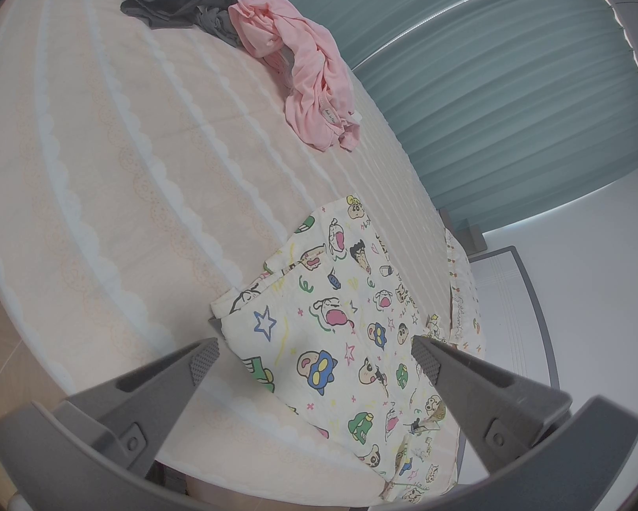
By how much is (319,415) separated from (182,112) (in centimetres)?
35.3

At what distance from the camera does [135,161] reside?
12.2 centimetres

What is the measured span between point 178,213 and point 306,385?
195 mm

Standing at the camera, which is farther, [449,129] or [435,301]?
[449,129]

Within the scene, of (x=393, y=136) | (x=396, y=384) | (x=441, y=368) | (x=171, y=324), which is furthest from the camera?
(x=393, y=136)

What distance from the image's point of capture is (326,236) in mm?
280

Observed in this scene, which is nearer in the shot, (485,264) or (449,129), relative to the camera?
(449,129)

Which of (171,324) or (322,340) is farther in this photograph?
(322,340)

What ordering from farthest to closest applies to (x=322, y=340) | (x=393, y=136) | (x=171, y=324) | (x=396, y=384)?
(x=393, y=136), (x=396, y=384), (x=322, y=340), (x=171, y=324)

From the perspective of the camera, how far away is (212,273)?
157 millimetres

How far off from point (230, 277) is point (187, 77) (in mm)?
257

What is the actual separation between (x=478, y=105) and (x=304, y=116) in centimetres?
146.7

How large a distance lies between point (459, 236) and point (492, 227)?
0.34 metres

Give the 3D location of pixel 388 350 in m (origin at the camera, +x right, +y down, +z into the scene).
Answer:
(0.121, 0.165, 0.331)

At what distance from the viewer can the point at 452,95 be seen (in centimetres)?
96.0

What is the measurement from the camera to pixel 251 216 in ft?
0.66

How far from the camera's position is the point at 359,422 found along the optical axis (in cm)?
21.9

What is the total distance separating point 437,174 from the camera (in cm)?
136.4

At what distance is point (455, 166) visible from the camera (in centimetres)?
126.8

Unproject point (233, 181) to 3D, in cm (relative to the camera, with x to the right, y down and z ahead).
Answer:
(-9.0, -7.7, 19.5)

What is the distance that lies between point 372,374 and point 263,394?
0.497ft

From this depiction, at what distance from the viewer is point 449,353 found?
6.9 cm

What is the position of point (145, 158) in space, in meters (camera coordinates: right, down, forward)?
(-0.150, -0.081, 0.129)
